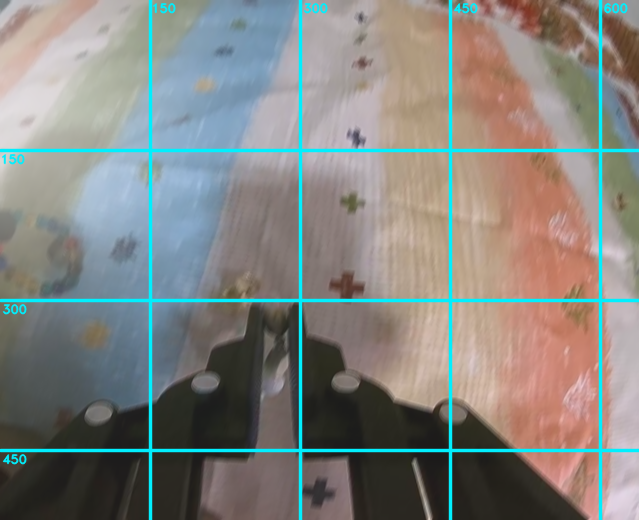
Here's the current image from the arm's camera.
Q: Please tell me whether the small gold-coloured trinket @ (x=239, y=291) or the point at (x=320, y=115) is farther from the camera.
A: point at (x=320, y=115)
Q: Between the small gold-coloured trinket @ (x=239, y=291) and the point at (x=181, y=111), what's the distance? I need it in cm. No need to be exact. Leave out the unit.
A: 17
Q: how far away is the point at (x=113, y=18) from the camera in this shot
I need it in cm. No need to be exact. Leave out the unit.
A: 32
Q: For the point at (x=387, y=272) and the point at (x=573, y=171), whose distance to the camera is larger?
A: point at (x=573, y=171)
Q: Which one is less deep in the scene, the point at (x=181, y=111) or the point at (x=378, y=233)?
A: point at (x=378, y=233)
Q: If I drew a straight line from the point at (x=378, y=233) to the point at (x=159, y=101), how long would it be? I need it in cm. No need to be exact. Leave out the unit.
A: 22
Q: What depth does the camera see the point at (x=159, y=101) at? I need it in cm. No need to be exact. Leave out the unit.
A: 25
